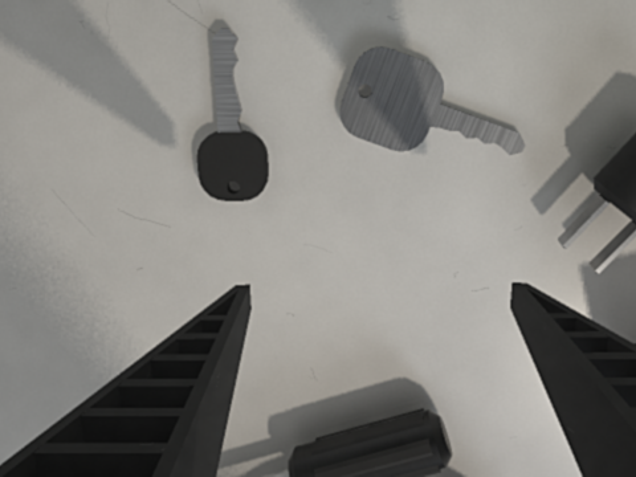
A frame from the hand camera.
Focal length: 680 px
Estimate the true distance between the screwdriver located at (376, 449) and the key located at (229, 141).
110mm
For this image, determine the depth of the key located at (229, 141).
206mm
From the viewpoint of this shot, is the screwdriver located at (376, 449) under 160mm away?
no
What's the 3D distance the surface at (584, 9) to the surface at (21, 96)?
169mm
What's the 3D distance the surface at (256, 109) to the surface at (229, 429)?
116mm
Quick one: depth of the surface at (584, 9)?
190mm
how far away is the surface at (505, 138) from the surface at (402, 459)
106mm
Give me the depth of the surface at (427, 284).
221mm
